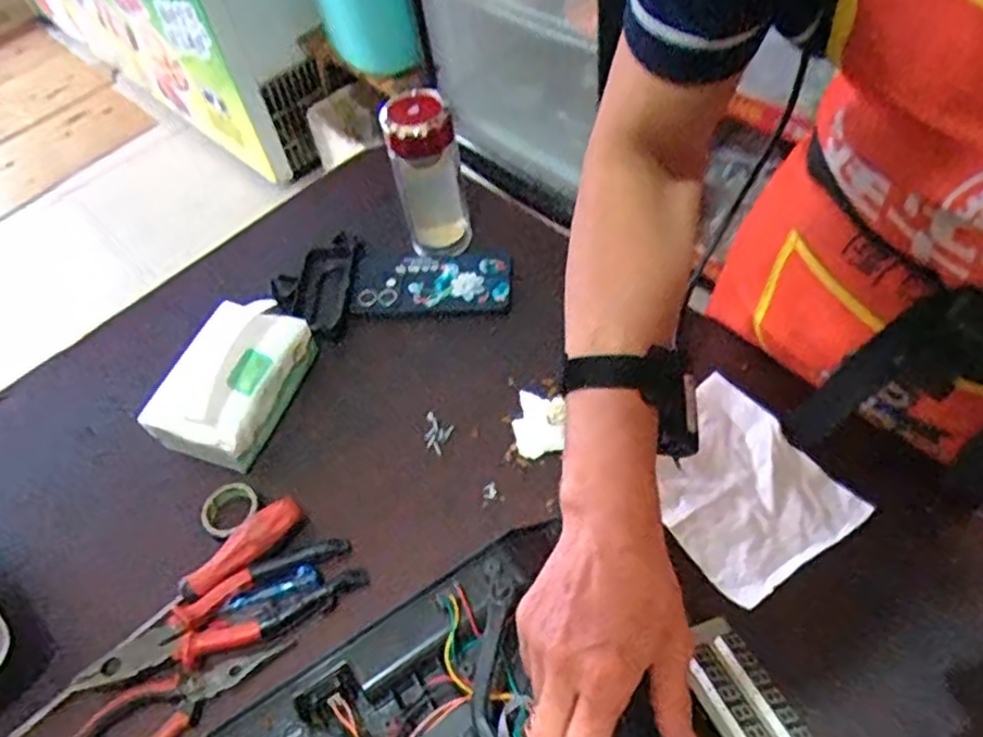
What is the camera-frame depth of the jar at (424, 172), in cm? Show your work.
Edges: (408, 90), (449, 255)
True size across the line of sight ~ 16.9 cm
Apparent size = sqrt((449 - 408)**2 + (255 - 90)**2) = 170 px
Focal length ~ 710 px
Distance from the camera = focal length * true size / apparent size = 710 * 16.9 / 170 = 70.6 cm
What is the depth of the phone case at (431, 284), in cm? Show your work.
Edges: (352, 286), (512, 282)
True size across the line of sight ~ 16.4 cm
Apparent size = sqrt((512 - 352)**2 + (286 - 282)**2) = 160 px
Distance from the camera = focal length * true size / apparent size = 710 * 16.4 / 160 = 72.8 cm
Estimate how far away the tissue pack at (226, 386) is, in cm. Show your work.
Edges: (274, 299), (171, 450)
True size across the line of sight ~ 16.4 cm
Apparent size = sqrt((274 - 171)**2 + (450 - 299)**2) = 183 px
Distance from the camera = focal length * true size / apparent size = 710 * 16.4 / 183 = 63.6 cm
